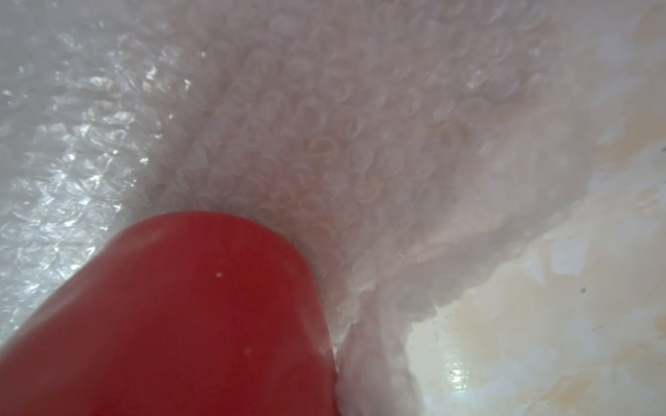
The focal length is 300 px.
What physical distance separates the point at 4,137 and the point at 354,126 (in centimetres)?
12.2

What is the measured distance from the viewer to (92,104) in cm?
10.1

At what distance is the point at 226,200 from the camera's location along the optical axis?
0.361 ft

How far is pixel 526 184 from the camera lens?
104 mm

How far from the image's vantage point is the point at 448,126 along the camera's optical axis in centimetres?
9.8

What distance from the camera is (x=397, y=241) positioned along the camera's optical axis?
0.373 feet

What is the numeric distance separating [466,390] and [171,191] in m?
0.152

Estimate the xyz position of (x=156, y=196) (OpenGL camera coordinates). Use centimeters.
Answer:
(-6.5, 0.4, -11.1)

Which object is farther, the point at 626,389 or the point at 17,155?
the point at 626,389

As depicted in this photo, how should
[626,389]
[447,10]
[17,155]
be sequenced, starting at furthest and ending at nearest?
[626,389]
[17,155]
[447,10]

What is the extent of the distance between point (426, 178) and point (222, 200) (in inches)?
2.90

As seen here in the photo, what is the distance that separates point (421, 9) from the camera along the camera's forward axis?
0.088 meters

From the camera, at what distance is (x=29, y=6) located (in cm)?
9.2

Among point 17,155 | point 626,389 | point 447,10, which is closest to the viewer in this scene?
point 447,10

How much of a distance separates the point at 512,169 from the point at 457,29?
4.7cm

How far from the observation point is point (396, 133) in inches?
3.93

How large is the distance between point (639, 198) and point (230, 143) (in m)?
0.145

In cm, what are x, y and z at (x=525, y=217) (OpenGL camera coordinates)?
(7.0, -0.3, -10.8)

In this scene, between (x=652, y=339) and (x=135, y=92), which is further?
(x=652, y=339)

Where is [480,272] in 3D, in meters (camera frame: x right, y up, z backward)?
(0.058, -0.024, -0.117)

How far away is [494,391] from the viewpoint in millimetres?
138

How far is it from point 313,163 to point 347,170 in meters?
0.012

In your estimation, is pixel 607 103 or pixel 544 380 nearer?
pixel 607 103
